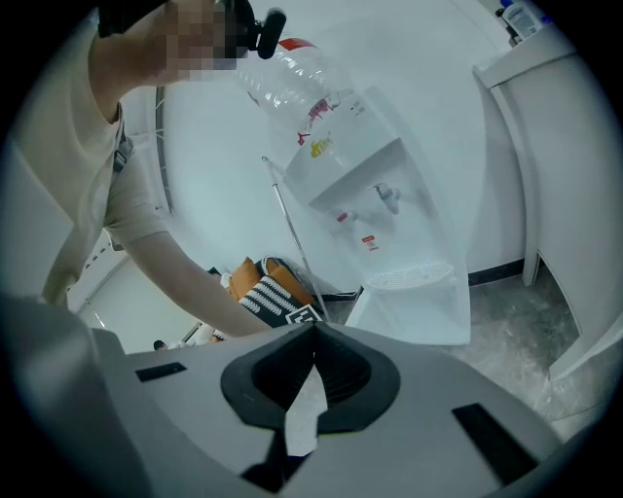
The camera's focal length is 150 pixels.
For this image, is the camera closer to the surface at (322, 153) or not, when compared with the surface at (268, 118)? Write 1 for yes and 0 for no.
1
What depth would a depth sensor at the camera report for the surface at (203, 230), in mm? Use a full sentence.
The surface at (203, 230) appears at a camera distance of 1893 mm.
Report the point-to-point distance between the surface at (424, 179) and the surface at (429, 326). (in mm) Use a full sentence.
As the crow flies, the surface at (424, 179) to the surface at (429, 326) is 624 mm.
Of the surface at (444, 266) and the surface at (429, 326), which lies nearer to the camera? Use a full sentence.
The nearer to the camera, of the surface at (444, 266) and the surface at (429, 326), is the surface at (444, 266).
Distance from camera: which is greater, the surface at (424, 179) or the surface at (341, 317)? Use a full sentence.
Comparing the surface at (341, 317) and the surface at (424, 179), the more distant object is the surface at (341, 317).
Let me check the distance from the surface at (444, 266) to the surface at (268, 118). (in mm) Use a full sentence.
The straight-line distance between the surface at (444, 266) and the surface at (268, 118) is 866 mm.
